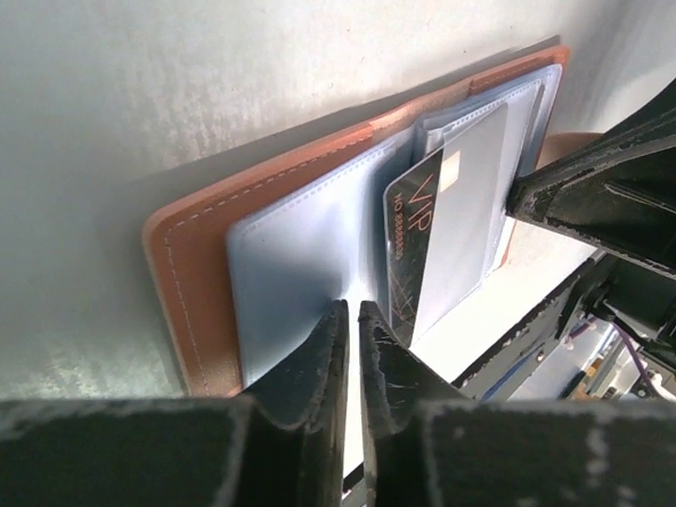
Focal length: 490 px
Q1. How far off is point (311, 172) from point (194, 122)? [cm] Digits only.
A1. 3.1

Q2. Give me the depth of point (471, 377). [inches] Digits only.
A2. 12.9

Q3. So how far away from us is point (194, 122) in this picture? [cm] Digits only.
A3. 9.0

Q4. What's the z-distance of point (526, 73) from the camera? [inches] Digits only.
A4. 6.4

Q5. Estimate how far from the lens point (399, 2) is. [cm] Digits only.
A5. 10.9

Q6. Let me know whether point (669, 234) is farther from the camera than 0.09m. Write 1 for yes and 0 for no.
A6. 1

